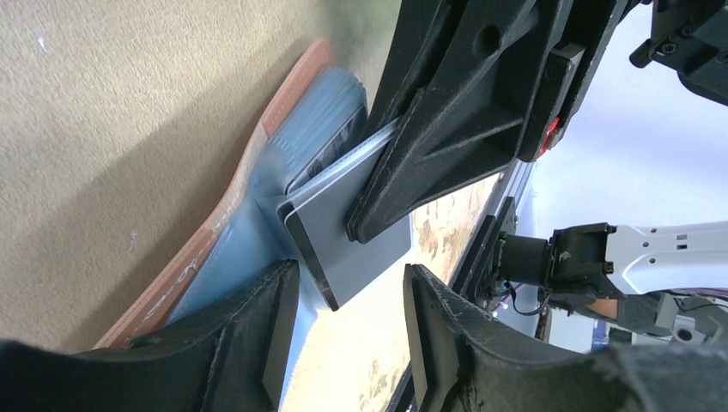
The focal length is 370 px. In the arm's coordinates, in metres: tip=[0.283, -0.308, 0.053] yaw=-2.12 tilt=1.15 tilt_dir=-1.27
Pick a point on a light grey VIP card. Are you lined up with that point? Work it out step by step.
Light grey VIP card: pixel (344, 262)
Spot straight below the gripper: (334, 266)
Gap right in the image ≈ 0.007 m
Gap up in the image ≈ 0.001 m
Image right, in the arm's axes = (cos(yaw), sin(yaw)) = (cos(-2.12), sin(-2.12)) = (-0.522, -0.853)
Image up, in the arm's axes = (-sin(yaw), cos(yaw)) = (0.853, -0.522)
Move = gap right × image right + gap up × image up = 0.007 × (-0.522, -0.853) + 0.001 × (0.853, -0.522) = (-0.003, -0.006) m
New position = tip + move = (0.283, -0.308) + (-0.003, -0.006) = (0.280, -0.314) m
Distance to move = √((-0.003)² + (-0.006)²) = 0.007 m
Lined up (within 0.02 m)? 0.007 < 0.02, so yes
